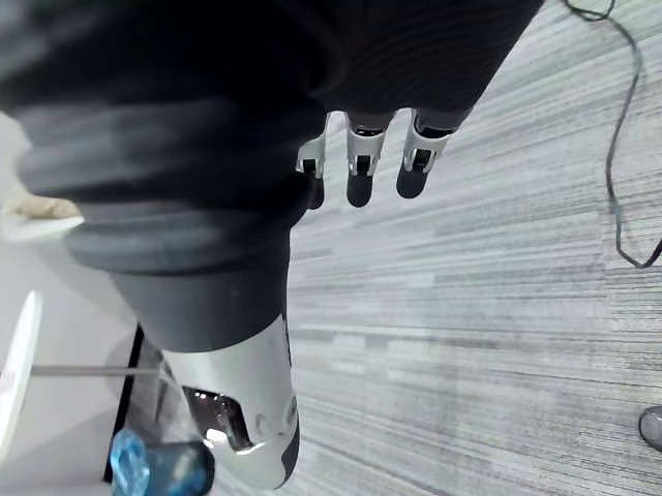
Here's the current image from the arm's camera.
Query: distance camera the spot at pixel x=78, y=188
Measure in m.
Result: Approx. 0.050 m
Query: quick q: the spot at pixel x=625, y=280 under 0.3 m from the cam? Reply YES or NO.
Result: NO
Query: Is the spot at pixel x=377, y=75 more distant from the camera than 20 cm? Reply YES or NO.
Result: NO
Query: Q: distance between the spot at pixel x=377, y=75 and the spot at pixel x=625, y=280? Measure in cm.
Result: Approx. 61.2 cm
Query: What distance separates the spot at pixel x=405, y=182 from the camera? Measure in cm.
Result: Approx. 17.8 cm
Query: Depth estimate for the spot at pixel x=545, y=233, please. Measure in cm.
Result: Approx. 55.6 cm
